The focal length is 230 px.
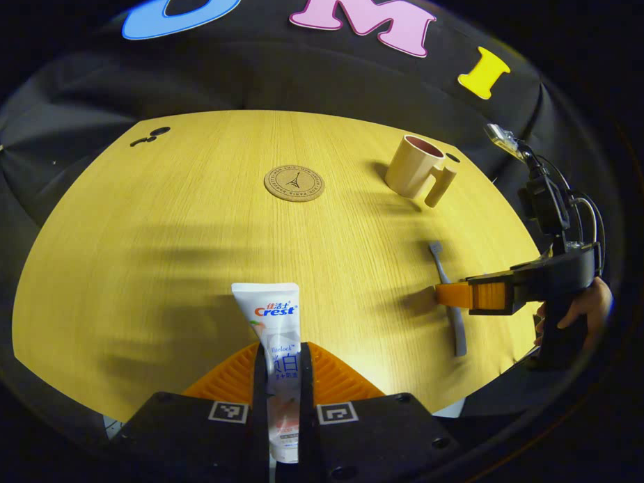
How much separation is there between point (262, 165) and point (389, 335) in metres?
0.330

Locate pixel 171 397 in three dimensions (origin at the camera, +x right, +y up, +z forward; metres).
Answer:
(-0.055, -0.069, 0.050)

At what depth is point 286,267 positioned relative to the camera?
23.6 centimetres

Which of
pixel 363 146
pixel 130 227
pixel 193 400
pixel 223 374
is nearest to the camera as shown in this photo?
pixel 193 400

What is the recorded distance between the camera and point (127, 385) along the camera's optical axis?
0.346 feet

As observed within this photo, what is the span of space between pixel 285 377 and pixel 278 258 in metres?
0.155

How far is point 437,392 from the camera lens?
0.585ft

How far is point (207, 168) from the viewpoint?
308mm

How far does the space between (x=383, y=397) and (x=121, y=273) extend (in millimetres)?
277

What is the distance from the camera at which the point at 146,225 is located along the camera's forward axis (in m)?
0.220

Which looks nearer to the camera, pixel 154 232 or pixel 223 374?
pixel 223 374

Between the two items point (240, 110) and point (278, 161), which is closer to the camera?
point (278, 161)

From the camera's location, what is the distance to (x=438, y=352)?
21.2 cm

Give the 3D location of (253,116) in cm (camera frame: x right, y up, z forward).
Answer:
(-15.8, 36.4, 46.5)

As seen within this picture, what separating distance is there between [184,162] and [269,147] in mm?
158

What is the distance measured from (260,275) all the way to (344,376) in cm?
15.6

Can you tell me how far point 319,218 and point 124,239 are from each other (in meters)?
0.261

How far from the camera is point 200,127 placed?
392mm

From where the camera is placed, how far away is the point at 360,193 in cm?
34.6

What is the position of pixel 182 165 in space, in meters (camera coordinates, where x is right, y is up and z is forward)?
(-0.229, 0.152, 0.303)

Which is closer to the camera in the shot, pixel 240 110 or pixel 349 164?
pixel 349 164

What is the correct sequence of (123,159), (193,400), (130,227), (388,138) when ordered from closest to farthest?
(193,400)
(130,227)
(123,159)
(388,138)

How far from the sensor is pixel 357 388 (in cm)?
8.2
